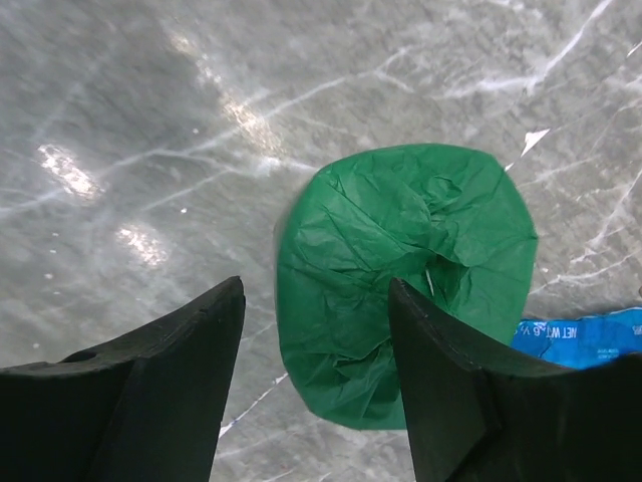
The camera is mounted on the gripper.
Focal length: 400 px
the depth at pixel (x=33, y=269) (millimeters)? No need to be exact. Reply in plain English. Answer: I'd say 237 millimeters.
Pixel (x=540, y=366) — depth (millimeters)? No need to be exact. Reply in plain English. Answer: Looks like 71 millimeters.
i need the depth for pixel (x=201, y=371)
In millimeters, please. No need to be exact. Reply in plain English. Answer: Roughly 101 millimeters.
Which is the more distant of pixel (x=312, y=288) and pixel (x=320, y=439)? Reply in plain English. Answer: Pixel (x=320, y=439) is the more distant one.
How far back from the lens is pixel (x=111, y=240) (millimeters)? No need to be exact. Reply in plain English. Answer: Estimated at 242 millimeters.
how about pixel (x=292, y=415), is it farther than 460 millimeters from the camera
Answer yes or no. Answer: No
